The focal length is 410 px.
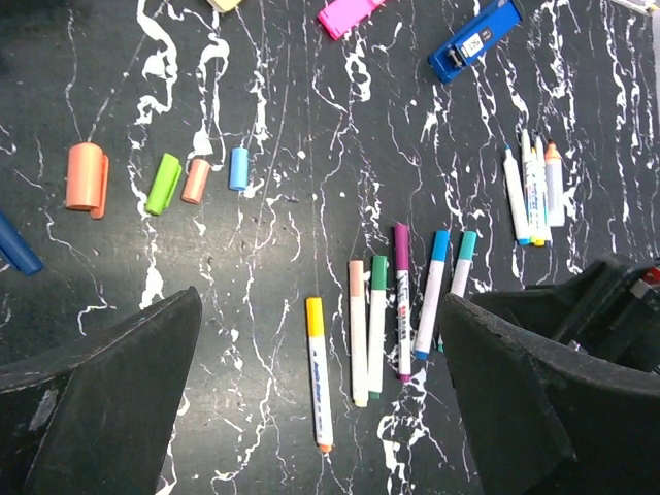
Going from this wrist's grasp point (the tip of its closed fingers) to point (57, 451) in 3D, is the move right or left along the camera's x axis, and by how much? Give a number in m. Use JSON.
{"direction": "left", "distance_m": 0.045}

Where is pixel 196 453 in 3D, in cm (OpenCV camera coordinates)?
(-8.9, 14.4, 28.4)

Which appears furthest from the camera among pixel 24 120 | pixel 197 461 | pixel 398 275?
pixel 398 275

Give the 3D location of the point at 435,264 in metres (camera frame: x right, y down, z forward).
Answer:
(0.107, 0.013, 0.382)

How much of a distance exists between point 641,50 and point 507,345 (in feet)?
2.40

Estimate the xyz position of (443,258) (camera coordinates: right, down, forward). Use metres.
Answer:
(0.115, 0.008, 0.385)

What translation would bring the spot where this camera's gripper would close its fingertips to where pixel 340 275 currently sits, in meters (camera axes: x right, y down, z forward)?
(0.017, 0.003, 0.195)

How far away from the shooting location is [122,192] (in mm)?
272

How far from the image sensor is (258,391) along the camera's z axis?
12.08 inches

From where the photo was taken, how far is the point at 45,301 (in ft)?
0.82

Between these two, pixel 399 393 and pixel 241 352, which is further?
pixel 399 393

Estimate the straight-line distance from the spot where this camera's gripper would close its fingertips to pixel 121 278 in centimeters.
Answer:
17.8

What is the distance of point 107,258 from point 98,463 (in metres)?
0.21

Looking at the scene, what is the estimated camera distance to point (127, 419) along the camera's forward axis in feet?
0.31

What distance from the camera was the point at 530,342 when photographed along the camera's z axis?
9.5cm

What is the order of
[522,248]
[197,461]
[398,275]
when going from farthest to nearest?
1. [522,248]
2. [398,275]
3. [197,461]

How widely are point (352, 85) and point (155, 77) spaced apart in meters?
0.17

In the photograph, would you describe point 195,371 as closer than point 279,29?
Yes

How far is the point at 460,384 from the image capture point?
125 mm

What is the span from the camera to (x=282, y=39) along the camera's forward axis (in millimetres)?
331

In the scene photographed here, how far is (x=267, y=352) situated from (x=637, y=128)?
24.34 inches

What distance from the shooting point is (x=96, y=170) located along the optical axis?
0.816 feet

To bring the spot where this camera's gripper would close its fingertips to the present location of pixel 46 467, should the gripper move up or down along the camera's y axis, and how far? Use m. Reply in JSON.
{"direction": "down", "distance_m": 0.019}

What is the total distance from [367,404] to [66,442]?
30.5 cm

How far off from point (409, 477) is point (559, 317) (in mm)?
207

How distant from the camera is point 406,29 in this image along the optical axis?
0.39 meters
